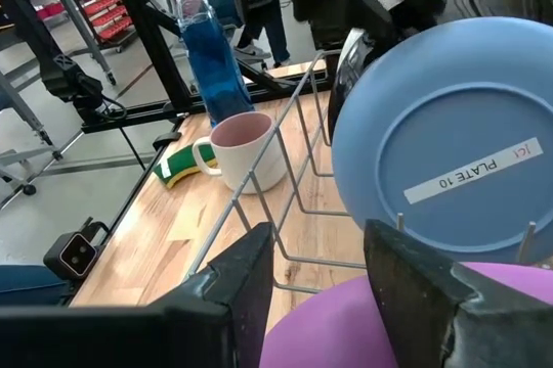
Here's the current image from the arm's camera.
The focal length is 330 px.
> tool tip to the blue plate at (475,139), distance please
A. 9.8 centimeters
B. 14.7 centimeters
B
